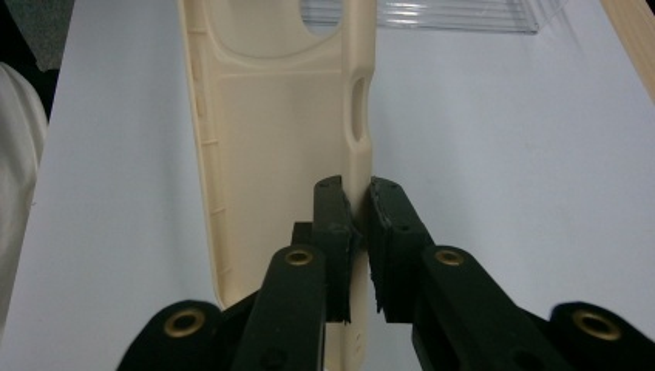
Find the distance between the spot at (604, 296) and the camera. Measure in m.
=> 0.230 m
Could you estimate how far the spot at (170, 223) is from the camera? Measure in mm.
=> 212 mm
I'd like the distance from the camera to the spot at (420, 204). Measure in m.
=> 0.238 m
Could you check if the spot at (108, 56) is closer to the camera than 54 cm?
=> yes
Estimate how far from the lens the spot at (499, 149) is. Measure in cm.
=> 26.4 cm
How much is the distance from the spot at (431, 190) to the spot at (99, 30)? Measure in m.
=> 0.282 m
